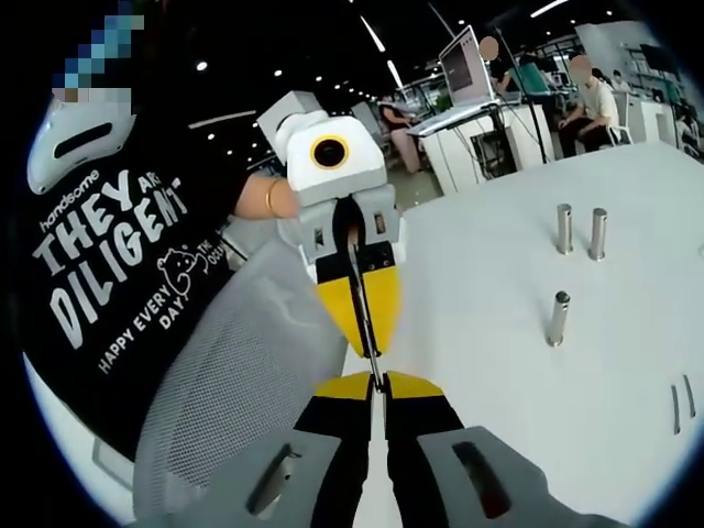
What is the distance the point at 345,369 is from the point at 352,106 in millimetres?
5638

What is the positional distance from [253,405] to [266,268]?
7.29 inches

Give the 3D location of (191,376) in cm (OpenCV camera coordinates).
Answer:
(-18.1, 11.2, 17.1)

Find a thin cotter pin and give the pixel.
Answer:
(363, 298)

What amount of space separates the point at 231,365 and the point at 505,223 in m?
0.437

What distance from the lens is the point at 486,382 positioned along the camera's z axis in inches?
6.81

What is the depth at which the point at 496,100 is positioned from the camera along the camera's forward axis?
1.359 feet

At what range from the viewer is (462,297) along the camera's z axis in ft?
0.880

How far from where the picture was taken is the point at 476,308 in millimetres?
244

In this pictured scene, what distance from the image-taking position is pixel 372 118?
4.409m

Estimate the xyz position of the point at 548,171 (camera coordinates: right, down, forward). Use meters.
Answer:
(0.425, -0.229, 0.386)

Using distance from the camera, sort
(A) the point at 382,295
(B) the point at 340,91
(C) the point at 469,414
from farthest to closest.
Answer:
(B) the point at 340,91
(C) the point at 469,414
(A) the point at 382,295

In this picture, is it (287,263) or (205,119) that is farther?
(205,119)

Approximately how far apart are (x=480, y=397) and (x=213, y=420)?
257 millimetres

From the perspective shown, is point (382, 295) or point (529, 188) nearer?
point (382, 295)

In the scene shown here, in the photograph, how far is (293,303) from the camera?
1.027ft

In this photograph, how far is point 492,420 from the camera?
0.142 m

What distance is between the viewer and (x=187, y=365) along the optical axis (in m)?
0.175
